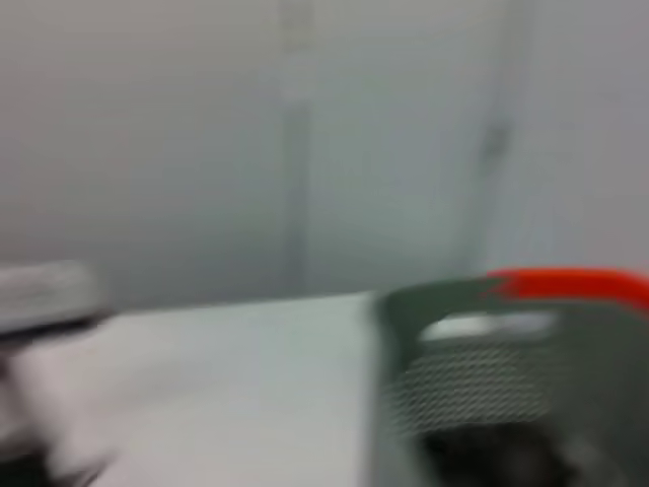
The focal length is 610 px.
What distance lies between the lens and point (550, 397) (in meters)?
0.549

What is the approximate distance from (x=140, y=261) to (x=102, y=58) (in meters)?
0.265

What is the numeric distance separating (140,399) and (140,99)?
1.066 feet

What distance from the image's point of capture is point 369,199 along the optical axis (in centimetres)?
80.1

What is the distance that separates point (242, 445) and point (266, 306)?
0.197 metres

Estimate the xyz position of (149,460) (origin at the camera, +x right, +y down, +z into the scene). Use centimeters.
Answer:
(-15.2, 17.9, 52.1)

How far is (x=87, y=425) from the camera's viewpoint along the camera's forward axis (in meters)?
0.547

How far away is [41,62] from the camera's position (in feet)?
2.122

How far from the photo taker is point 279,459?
1.736 feet

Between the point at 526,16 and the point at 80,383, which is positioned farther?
the point at 526,16

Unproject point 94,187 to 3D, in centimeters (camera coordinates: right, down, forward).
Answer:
(-28.2, -7.1, 73.8)

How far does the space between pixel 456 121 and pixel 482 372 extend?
1.148 feet

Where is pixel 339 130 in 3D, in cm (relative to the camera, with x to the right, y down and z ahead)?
(1.0, -14.0, 74.0)

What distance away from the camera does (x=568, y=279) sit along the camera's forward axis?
1.581 feet

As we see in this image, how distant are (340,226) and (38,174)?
0.370 meters

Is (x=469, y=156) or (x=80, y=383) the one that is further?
(x=469, y=156)

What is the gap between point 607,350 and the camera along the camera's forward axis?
1.734 ft

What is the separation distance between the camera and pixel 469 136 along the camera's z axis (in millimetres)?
771

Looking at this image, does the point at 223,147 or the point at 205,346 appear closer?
the point at 205,346

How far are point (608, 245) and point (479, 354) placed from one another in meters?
0.216

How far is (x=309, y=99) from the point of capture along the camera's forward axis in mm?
712
